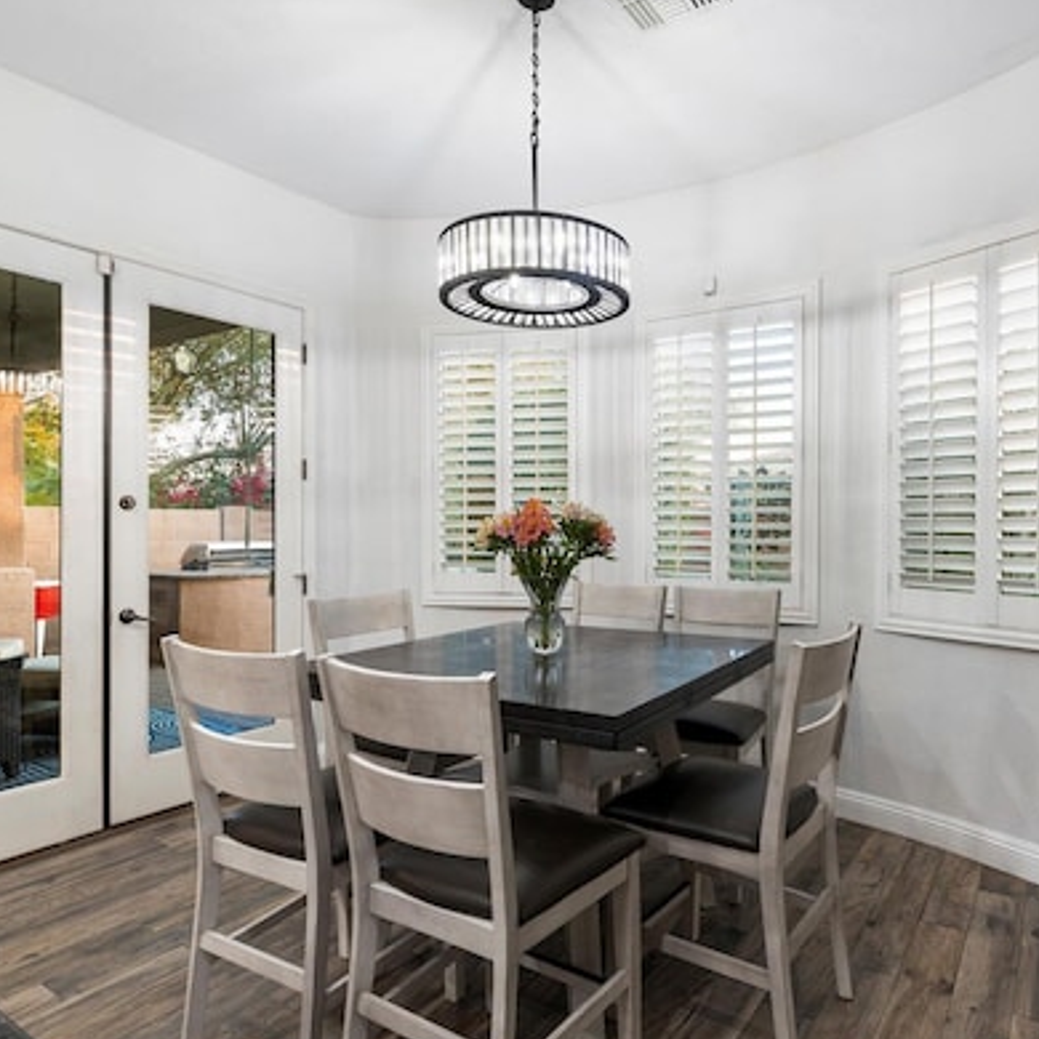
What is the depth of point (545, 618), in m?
2.594
